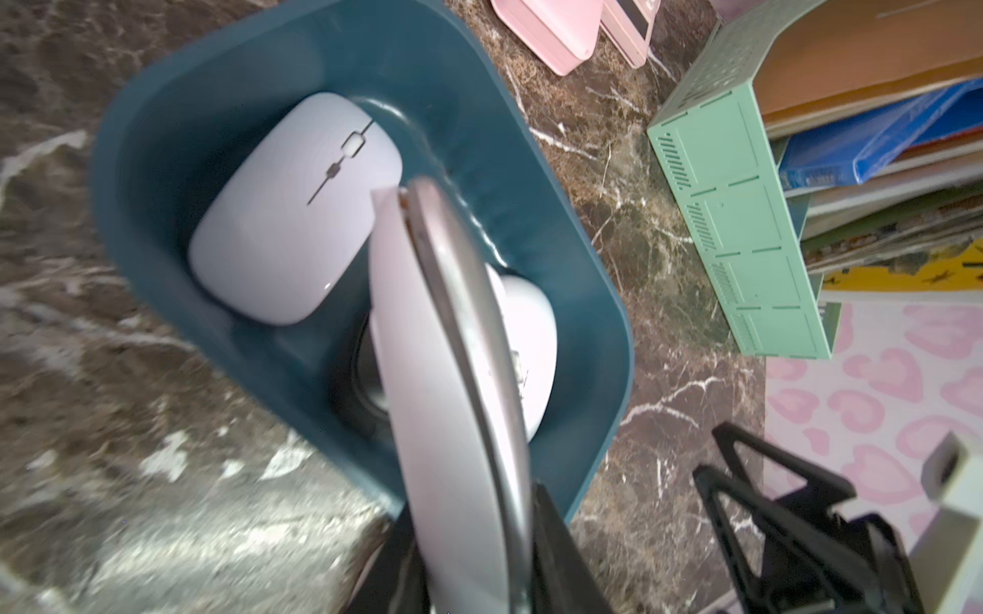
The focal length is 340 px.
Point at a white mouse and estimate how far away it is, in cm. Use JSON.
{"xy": [281, 233], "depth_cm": 14.9}
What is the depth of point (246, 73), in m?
0.12
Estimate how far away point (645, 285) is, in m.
0.35
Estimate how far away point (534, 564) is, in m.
0.07
